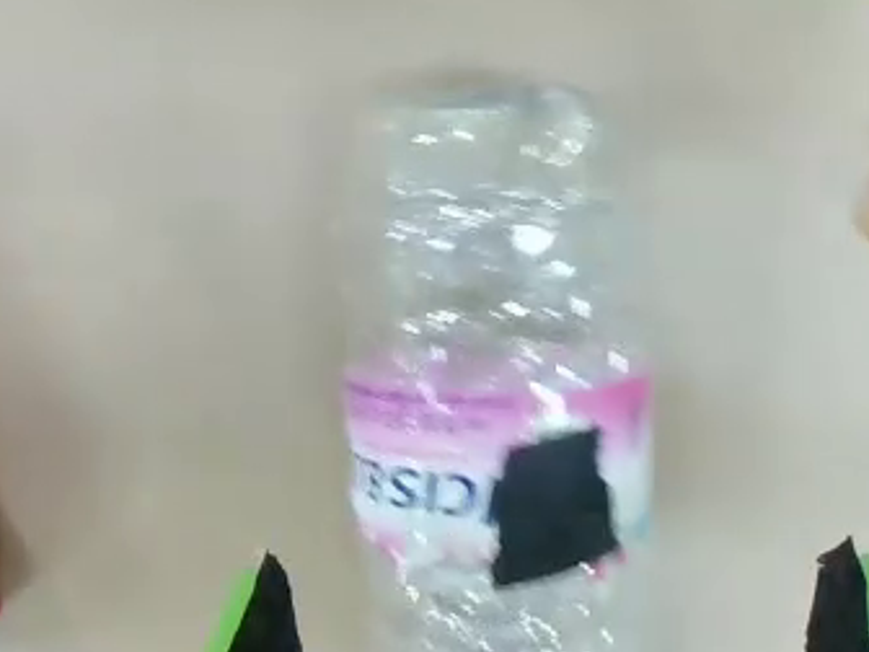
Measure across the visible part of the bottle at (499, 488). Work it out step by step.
Actual size ≈ 5.4 cm
Opposite edges: (352, 498), (649, 478)
Size in pixels = sqrt((649 - 352)^2 + (498 - 478)^2) = 298 px
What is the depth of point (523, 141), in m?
0.154
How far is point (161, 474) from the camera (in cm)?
20.4
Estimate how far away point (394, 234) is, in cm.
16.0
